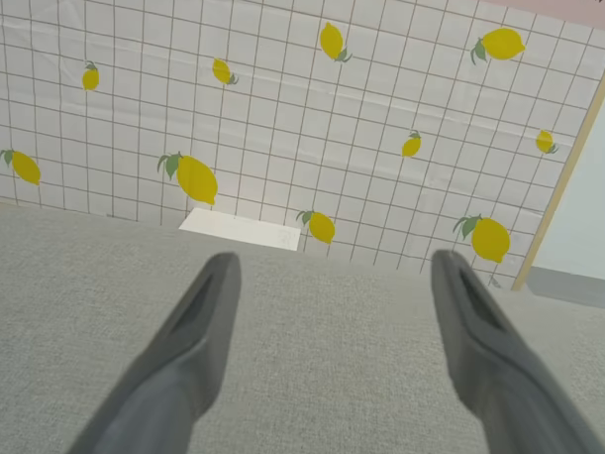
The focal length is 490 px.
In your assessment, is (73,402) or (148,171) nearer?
(73,402)

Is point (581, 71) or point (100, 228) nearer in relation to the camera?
point (100, 228)

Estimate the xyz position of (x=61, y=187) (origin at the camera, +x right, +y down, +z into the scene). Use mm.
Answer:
(-493, -81, 995)

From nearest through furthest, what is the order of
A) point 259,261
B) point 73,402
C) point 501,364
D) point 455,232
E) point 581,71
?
point 501,364, point 73,402, point 259,261, point 581,71, point 455,232

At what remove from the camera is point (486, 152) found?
88.2 cm

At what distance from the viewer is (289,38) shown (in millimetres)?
826

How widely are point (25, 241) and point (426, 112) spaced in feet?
2.240

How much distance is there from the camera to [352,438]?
255mm

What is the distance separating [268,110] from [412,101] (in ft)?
0.851

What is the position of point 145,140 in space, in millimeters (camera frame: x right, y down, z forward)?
(-301, -167, 930)

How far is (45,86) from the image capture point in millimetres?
902

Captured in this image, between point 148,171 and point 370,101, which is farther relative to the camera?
point 148,171

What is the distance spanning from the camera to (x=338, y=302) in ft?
1.234

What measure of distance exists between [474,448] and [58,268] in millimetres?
312

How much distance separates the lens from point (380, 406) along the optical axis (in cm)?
27.9

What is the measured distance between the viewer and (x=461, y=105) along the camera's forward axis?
0.850m

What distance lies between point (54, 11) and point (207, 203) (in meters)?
0.427

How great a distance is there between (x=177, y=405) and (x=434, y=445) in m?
0.226

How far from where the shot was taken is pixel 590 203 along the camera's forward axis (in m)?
1.095

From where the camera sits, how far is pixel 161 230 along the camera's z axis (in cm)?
45.8

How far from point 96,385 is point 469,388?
0.786 ft

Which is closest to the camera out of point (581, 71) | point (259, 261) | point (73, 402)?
point (73, 402)

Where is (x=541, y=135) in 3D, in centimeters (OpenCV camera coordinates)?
(43.4, -16.8, 86.0)
